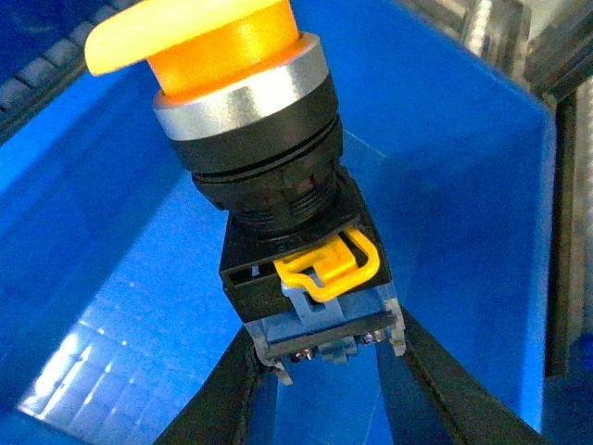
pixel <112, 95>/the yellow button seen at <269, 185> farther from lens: pixel <112, 95>
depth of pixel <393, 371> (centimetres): 8
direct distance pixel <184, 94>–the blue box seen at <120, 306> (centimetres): 29
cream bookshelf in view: no
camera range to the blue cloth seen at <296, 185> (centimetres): can't see any blue cloth
